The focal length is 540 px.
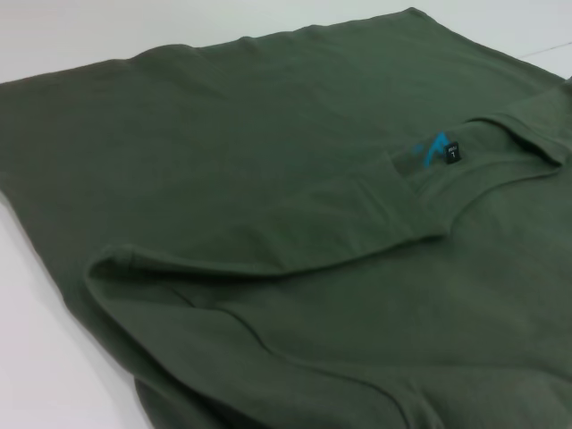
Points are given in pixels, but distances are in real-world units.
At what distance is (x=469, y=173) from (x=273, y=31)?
0.27 metres

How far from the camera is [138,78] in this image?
441mm

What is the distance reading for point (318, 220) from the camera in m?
0.33

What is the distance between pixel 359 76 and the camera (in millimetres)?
497

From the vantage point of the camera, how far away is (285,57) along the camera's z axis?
508 millimetres

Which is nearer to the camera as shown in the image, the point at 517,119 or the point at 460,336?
the point at 460,336

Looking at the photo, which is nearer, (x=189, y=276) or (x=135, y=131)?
(x=189, y=276)

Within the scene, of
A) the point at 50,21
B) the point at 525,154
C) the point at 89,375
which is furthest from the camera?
the point at 50,21

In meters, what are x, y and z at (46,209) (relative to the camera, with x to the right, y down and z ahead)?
(-0.131, -0.004, 0.308)

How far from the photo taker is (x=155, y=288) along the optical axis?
270 millimetres

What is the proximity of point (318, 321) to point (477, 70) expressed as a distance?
14.97 inches

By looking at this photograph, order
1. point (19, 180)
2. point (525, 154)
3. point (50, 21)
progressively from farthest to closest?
point (50, 21)
point (525, 154)
point (19, 180)

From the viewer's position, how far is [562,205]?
370mm

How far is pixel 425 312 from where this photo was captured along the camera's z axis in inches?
11.01

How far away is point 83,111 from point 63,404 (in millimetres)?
235

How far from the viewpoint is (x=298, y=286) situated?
28.2 cm

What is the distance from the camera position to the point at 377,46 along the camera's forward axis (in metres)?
0.56

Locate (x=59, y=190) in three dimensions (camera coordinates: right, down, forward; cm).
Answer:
(-12.9, -1.6, 32.2)

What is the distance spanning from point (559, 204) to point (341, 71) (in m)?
0.22

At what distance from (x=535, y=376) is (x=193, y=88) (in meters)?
0.32

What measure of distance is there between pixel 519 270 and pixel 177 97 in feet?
0.90

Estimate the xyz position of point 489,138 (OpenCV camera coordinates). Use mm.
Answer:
(164, -62, 429)

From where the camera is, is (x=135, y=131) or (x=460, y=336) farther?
(x=135, y=131)
